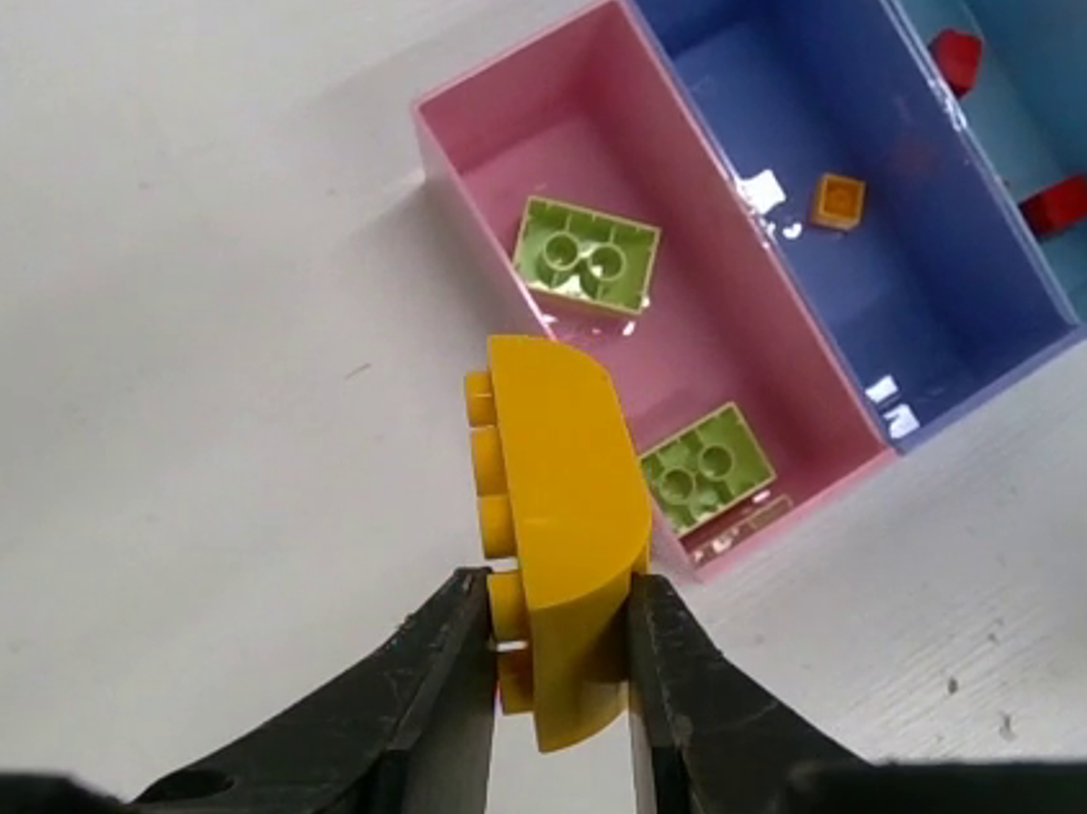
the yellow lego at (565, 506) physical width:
1 in
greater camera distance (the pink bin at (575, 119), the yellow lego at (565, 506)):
The pink bin
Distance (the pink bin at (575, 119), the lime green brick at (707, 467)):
5 in
